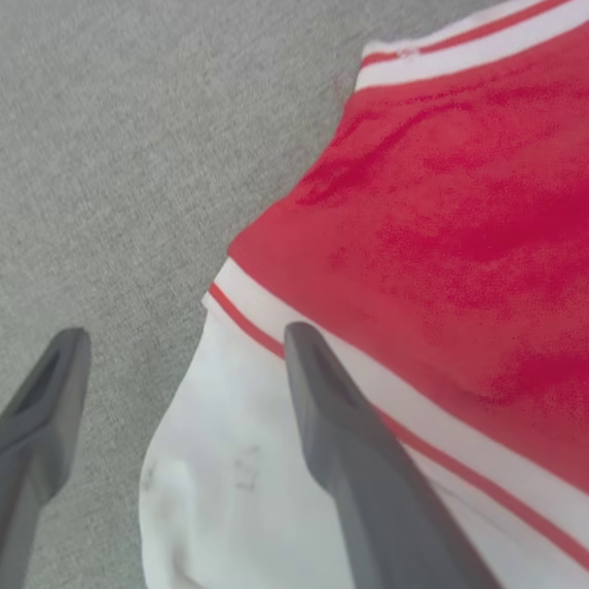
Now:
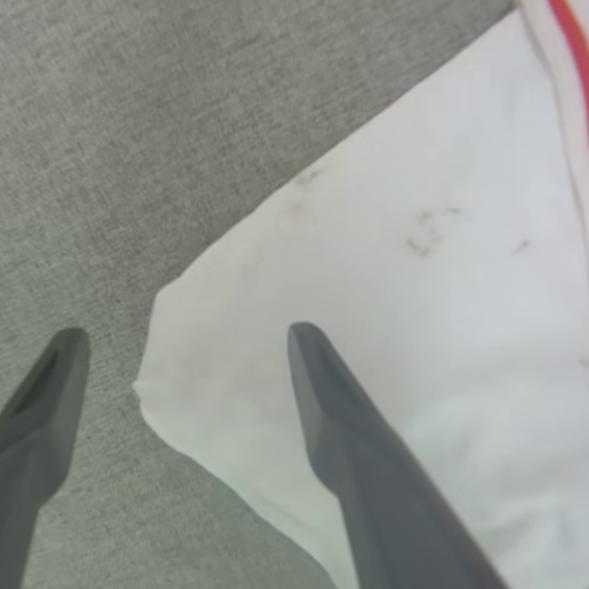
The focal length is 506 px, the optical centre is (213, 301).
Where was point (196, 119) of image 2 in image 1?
[316, 93]
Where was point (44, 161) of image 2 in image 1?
[210, 138]
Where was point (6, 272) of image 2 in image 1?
[181, 216]
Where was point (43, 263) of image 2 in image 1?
[209, 206]
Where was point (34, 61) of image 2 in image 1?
[202, 80]
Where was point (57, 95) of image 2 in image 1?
[218, 96]
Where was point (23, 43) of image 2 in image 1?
[195, 71]
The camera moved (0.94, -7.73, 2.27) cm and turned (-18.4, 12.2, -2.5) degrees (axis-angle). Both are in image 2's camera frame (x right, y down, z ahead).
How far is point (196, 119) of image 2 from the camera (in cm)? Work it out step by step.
Same point in image 1: (316, 93)
Lens distortion: small
With the camera's turn undone = (316, 93) rotated by (18.4, -12.2, 2.5) degrees = (231, -122)
Shift in y = -122 − 119 = -241 px
Pixels from centre = -122 − 301 = -423 px
Depth = (focal length × move down − pixels from centre × move ahead) ÷ shift = (506 × (-7.73) − (-423) × 2.27) ÷ (-241) = (-3911.38 − (-960.21)) ÷ (-241) = -2951.17 ÷ (-241) = 12.2 cm
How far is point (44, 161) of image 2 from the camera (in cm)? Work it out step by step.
Same point in image 1: (210, 138)
Lens distortion: small
With the camera's turn undone = (210, 138) rotated by (18.4, -12.2, 2.5) degrees = (102, -81)
Shift in y = -81 − 161 = -242 px
Pixels from centre = -81 − 301 = -382 px
Depth = (focal length × move down − pixels from centre × move ahead) ÷ shift = (506 × (-7.73) − (-382) × 2.27) ÷ (-242) = (-3911.38 − (-867.14)) ÷ (-242) = -3044.24 ÷ (-242) = 12.6 cm
